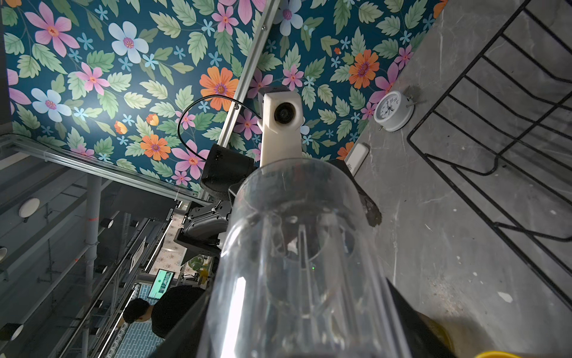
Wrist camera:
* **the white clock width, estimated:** 8.9 cm.
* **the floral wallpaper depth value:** 54.9 cm.
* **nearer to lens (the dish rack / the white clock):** The dish rack.
